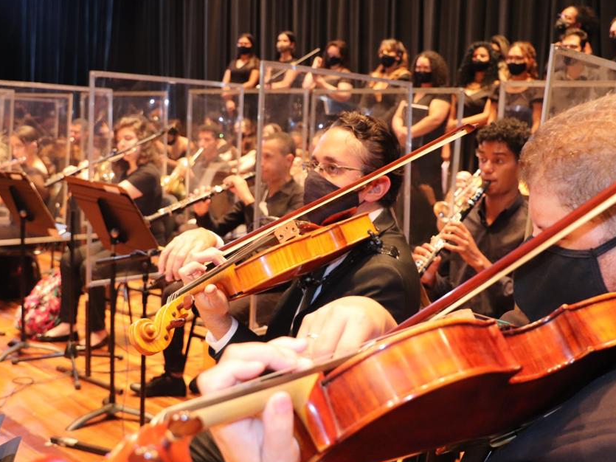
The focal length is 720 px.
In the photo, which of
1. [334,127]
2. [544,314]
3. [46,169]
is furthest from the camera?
[46,169]

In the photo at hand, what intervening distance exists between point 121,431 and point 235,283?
1998 millimetres

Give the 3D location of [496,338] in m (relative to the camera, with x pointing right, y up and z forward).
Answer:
(0.26, -0.15, 1.00)

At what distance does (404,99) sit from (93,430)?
250cm

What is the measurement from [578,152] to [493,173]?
219 centimetres

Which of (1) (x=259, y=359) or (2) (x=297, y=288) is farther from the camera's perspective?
(2) (x=297, y=288)

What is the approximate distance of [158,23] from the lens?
1192 cm

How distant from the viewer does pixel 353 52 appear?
29.7 ft

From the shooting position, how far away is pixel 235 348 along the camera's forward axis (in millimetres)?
1006

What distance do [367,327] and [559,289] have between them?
35cm

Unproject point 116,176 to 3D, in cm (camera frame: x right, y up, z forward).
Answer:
(-128, 37, 483)

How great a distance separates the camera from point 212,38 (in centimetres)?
1091

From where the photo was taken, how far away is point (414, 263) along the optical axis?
2.10 metres

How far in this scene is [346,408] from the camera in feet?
3.01

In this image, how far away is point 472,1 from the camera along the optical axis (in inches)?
306

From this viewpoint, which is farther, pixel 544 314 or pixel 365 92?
pixel 365 92

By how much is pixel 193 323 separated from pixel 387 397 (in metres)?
3.67

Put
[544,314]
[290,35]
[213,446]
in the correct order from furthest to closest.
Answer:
[290,35] > [213,446] > [544,314]

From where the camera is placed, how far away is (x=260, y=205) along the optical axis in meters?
4.20

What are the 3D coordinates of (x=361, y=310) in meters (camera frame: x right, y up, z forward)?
(0.10, -0.15, 1.33)

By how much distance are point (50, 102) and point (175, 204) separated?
7.04ft

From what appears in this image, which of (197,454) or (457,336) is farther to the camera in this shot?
(197,454)

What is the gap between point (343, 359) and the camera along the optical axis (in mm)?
982
